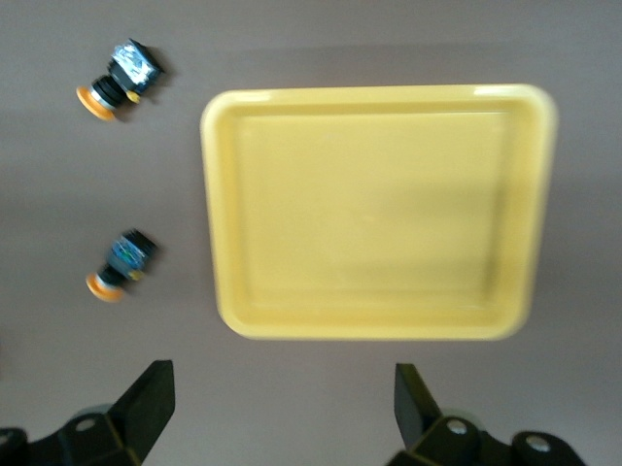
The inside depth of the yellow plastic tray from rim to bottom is 0.028 m.
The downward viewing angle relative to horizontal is 74°.
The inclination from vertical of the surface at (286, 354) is 90°.
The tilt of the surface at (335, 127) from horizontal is 2°.
